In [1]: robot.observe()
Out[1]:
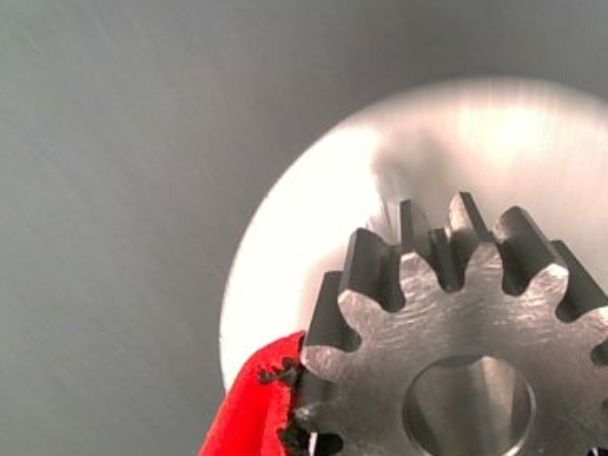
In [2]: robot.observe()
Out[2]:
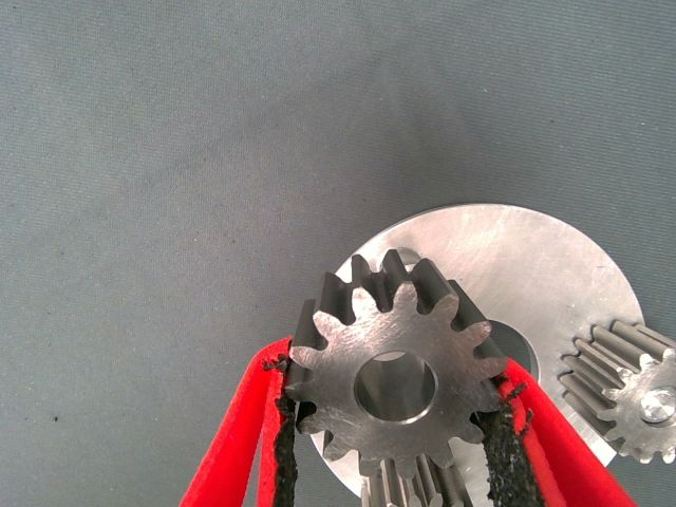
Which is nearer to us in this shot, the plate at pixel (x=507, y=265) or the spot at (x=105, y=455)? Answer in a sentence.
Checking the plate at pixel (x=507, y=265) against the spot at (x=105, y=455), the one with less depth is the plate at pixel (x=507, y=265).
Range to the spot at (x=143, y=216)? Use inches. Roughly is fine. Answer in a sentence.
The photo places the spot at (x=143, y=216) at a depth of 6 in.
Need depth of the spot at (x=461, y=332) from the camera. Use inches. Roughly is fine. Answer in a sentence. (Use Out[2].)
The distance from the camera to the spot at (x=461, y=332) is 3 in.
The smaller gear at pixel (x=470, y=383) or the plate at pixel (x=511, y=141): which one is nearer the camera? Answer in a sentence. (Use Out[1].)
Weighing the smaller gear at pixel (x=470, y=383) against the plate at pixel (x=511, y=141) for camera distance, the nearer is the smaller gear.
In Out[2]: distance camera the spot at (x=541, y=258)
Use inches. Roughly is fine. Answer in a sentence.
The distance from the camera to the spot at (x=541, y=258) comes out to 6 in.
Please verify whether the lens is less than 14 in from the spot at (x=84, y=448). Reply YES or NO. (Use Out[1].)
YES.
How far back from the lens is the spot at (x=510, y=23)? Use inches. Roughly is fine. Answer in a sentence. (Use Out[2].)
Relative to the camera, the spot at (x=510, y=23) sits at a depth of 6 in.
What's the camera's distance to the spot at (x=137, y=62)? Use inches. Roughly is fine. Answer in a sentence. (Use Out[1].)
The camera sees the spot at (x=137, y=62) at a depth of 6 in.
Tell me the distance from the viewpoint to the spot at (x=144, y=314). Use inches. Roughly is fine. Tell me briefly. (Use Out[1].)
The depth of the spot at (x=144, y=314) is 7 in.
